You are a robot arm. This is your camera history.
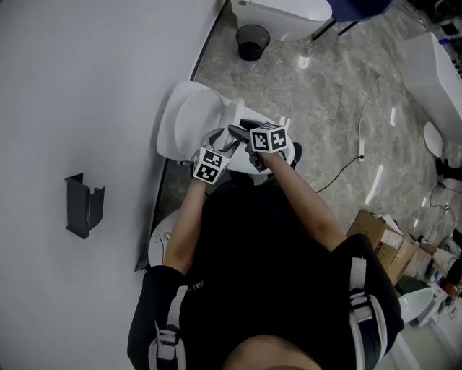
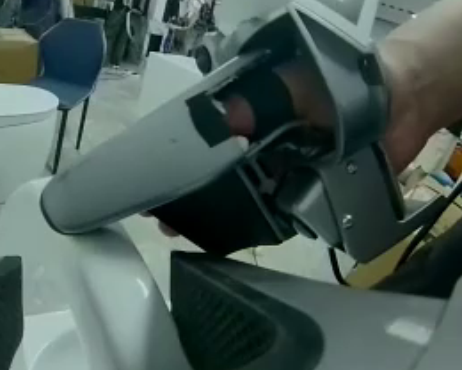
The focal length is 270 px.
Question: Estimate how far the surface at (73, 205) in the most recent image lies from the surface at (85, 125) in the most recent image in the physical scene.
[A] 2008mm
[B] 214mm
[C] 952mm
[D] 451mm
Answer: [A] 2008mm

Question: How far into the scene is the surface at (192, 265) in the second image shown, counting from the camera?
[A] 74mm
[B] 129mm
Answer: [A] 74mm

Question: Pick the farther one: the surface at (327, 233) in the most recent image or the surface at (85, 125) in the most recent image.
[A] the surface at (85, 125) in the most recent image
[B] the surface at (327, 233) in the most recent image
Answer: [A] the surface at (85, 125) in the most recent image

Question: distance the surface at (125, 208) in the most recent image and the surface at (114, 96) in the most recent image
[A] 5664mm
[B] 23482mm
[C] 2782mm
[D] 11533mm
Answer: [C] 2782mm

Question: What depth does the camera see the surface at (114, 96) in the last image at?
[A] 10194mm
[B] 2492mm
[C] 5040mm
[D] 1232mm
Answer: [B] 2492mm

